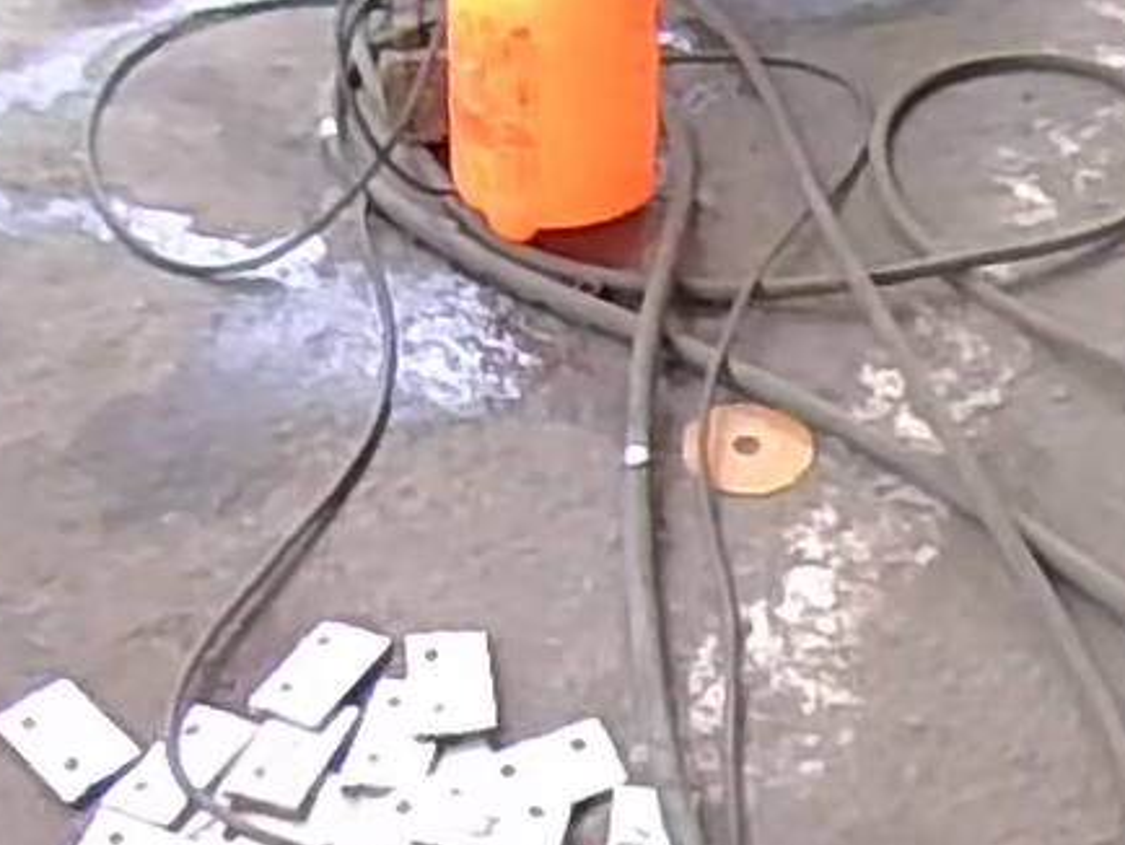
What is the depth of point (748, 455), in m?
1.07
